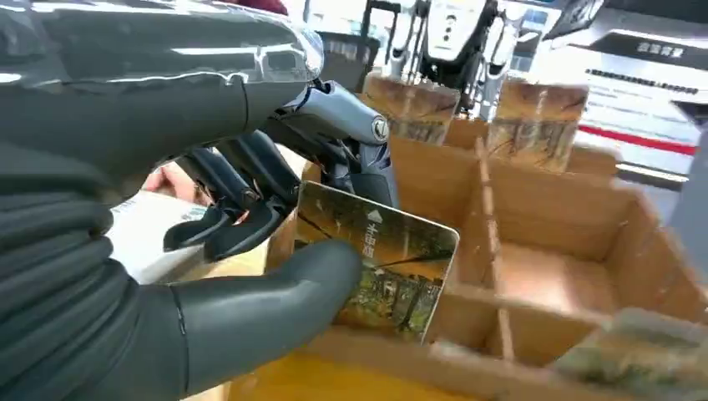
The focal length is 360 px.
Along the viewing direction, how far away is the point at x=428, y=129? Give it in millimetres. 245 millimetres
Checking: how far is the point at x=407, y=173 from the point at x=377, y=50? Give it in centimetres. 98.8 centimetres
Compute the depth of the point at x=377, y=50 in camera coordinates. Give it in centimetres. 113.1 centimetres
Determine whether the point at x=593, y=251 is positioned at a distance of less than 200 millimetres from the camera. No
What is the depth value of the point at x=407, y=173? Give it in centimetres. 25.8 centimetres
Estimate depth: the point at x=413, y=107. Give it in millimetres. 241 millimetres
